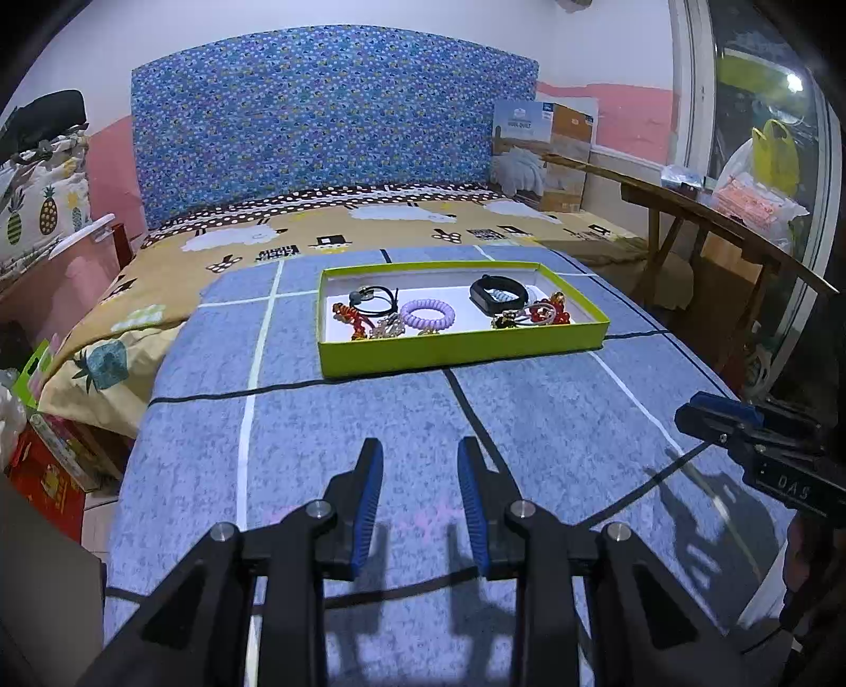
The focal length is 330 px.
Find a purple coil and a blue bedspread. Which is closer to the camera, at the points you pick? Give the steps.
Purple coil: pixel (427, 304), depth ≈ 33.5 cm
Blue bedspread: pixel (582, 428), depth ≈ 21.7 cm
Compare the depths: 21.7 < 33.5
Closer to the camera: blue bedspread
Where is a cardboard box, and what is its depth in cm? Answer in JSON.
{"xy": [530, 130], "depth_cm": 108.0}
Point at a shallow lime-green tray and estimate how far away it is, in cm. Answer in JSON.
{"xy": [368, 356], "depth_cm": 24.3}
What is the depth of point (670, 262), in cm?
85.9
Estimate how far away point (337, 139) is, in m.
1.118
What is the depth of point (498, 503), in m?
0.082
